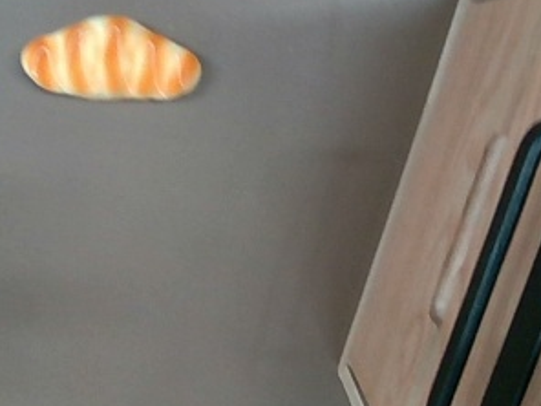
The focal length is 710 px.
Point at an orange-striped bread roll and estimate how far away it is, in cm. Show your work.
Position in the image: (105, 57)
Endpoints: (21, 58), (196, 58)
Size in pixels = 196 - 21 = 175 px
True size ≈ 13.3 cm
Depth = focal length · true size / size in pixels = 710 · 13.3 / 175 = 54.0 cm
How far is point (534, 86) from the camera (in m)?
0.40
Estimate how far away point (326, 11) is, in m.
0.56
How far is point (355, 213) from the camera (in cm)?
58.6
